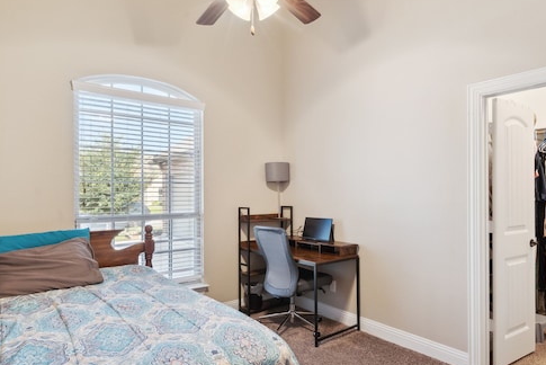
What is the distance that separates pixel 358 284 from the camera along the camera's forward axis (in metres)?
3.34

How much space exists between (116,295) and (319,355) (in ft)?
5.41

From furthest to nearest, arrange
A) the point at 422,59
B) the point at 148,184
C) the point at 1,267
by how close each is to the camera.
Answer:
the point at 148,184, the point at 422,59, the point at 1,267

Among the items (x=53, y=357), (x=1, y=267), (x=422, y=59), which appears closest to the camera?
(x=53, y=357)

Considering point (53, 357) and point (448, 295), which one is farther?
point (448, 295)

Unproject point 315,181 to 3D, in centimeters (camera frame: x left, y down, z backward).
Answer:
(-47, -1, -385)

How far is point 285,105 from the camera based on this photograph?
4.28m

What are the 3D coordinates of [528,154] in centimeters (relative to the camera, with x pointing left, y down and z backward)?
(-211, -23, -284)

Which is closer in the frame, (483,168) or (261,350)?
(261,350)

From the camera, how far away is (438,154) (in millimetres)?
2726

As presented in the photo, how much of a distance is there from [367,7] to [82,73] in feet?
8.50

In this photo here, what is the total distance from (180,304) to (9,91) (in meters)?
2.18

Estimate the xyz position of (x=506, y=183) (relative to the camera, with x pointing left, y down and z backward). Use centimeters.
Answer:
(-178, 0, -263)

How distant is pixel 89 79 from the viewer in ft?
10.1

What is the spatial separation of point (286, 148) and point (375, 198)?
4.67ft

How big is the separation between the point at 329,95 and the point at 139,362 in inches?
119

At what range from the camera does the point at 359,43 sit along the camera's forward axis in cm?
333

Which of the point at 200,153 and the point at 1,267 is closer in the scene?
the point at 1,267

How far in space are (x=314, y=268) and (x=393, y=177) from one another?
1.05m

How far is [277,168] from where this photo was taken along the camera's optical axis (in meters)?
3.98

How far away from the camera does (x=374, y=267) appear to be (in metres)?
3.23

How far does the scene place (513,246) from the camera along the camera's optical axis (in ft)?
8.77

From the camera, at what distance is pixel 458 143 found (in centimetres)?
260
